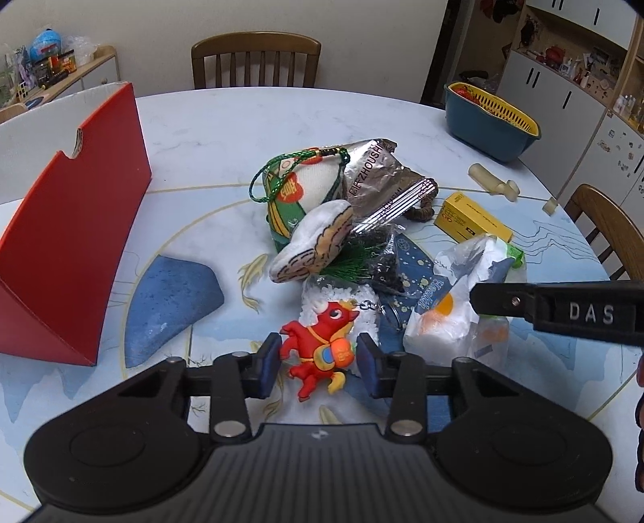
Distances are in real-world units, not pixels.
est. distance point (x=365, y=190) to point (x=124, y=269):
20 centimeters.
point (x=210, y=67) → point (x=336, y=77) length:
49 centimeters.
depth to point (x=336, y=77):
103 centimeters.
dist point (x=320, y=420) to point (x=138, y=75):
127 centimeters.
more distant: point (x=320, y=420) or point (x=210, y=67):
Point (x=210, y=67).
farther of point (x=138, y=75) and point (x=453, y=234):
Point (x=138, y=75).
sensor-to-point (x=124, y=269) distance:
20 centimeters.
point (x=365, y=190) camera distance:
22 centimeters.
